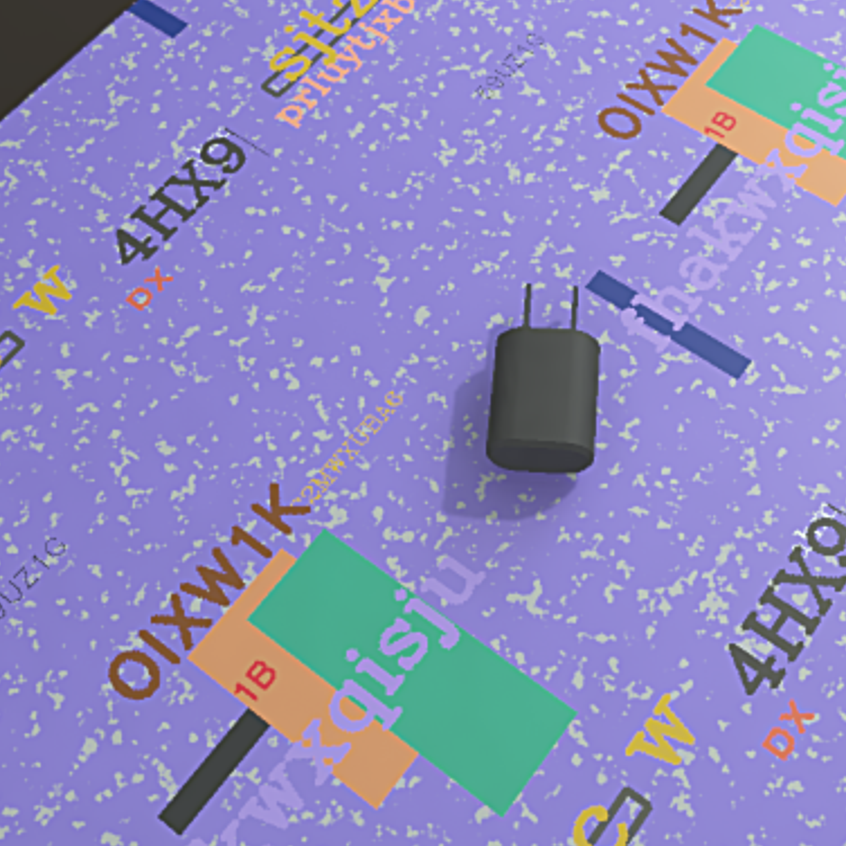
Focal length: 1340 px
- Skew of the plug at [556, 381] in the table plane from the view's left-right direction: 84 deg
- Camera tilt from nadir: 27 deg
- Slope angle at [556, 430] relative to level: 2 deg
